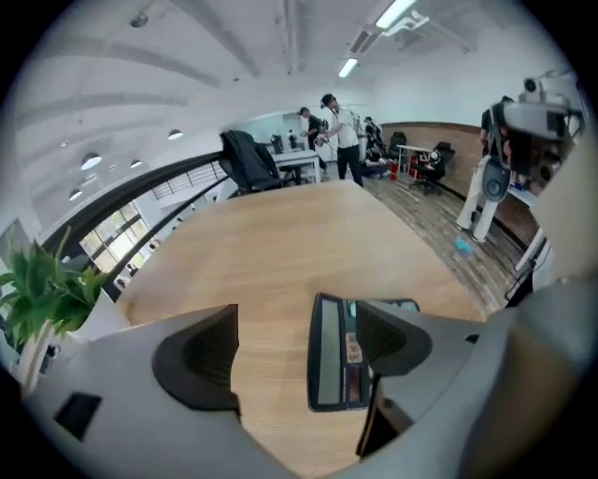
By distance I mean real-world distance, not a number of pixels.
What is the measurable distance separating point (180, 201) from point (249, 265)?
8.321 meters

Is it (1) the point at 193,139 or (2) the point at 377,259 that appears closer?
(2) the point at 377,259

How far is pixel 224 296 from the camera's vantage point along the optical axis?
0.228 meters

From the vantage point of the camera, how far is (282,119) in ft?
15.824

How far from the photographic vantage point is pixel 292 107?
13.404 feet

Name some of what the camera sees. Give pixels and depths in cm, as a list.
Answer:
- black office chair [248, 158]: 112.0 cm
- calculator [335, 366]: 12.0 cm

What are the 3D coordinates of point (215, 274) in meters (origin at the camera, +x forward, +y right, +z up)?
(0.273, -0.176, -0.081)

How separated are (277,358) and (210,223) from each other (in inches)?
19.49

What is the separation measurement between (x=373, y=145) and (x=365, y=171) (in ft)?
2.374

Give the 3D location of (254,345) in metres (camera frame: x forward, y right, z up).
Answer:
(0.159, -0.058, -0.147)

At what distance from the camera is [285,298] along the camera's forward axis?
21.2cm

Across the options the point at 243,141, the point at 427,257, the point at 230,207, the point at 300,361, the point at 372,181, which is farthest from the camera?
the point at 372,181

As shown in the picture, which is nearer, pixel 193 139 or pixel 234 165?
pixel 234 165

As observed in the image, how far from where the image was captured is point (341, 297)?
20.0 cm

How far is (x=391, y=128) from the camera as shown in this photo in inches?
134.87

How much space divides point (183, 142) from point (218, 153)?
6.334 meters

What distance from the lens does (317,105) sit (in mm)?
3950

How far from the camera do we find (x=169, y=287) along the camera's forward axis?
25.4 centimetres
